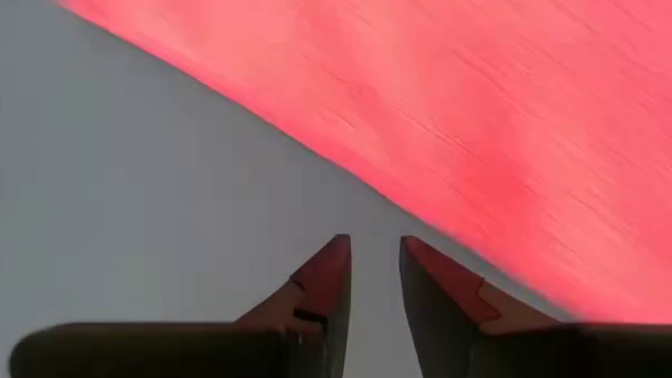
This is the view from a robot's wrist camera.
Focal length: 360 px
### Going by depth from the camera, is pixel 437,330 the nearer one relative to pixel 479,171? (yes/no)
yes

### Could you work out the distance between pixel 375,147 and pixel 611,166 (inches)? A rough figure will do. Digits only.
4

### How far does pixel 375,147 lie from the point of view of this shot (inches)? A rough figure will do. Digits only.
7

